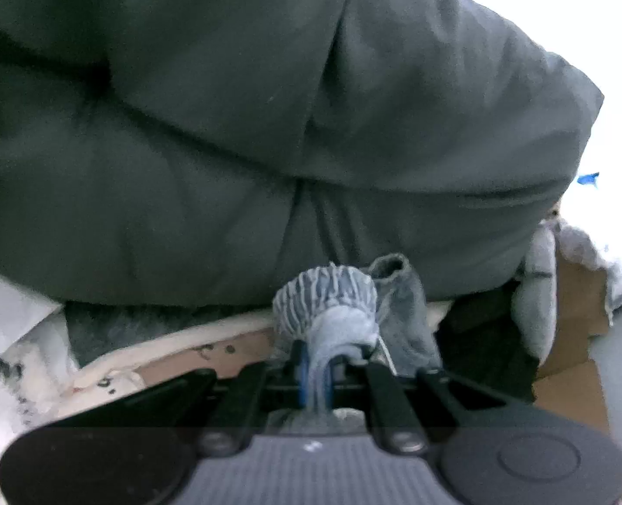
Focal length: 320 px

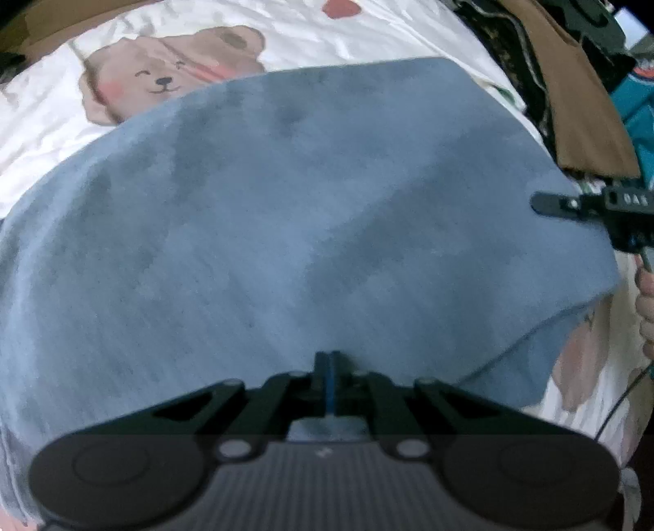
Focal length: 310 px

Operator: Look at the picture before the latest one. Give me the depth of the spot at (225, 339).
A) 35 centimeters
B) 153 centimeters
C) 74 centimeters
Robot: A) 35 centimeters
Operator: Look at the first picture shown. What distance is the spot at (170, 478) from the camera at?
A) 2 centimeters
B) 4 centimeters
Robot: B) 4 centimeters
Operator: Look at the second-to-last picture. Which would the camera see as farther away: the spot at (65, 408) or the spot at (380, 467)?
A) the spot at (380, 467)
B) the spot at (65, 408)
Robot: B) the spot at (65, 408)
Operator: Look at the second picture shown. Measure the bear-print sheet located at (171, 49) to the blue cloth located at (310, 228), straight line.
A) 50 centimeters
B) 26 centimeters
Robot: B) 26 centimeters
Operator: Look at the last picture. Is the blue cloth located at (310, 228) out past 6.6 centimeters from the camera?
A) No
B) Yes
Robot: B) Yes
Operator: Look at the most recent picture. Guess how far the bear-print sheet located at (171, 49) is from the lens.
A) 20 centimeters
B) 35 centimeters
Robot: A) 20 centimeters
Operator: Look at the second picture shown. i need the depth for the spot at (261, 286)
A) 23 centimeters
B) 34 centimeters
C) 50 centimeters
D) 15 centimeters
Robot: D) 15 centimeters
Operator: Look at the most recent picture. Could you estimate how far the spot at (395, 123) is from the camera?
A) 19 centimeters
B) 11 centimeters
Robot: A) 19 centimeters
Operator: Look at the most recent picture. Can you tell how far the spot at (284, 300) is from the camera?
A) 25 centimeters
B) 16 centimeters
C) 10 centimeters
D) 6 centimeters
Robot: B) 16 centimeters
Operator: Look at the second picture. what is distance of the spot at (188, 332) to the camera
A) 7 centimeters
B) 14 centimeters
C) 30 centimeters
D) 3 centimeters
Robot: B) 14 centimeters
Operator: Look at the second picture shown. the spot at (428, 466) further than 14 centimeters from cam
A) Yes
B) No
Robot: B) No
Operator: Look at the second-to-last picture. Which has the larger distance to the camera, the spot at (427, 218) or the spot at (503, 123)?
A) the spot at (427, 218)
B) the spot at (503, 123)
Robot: A) the spot at (427, 218)
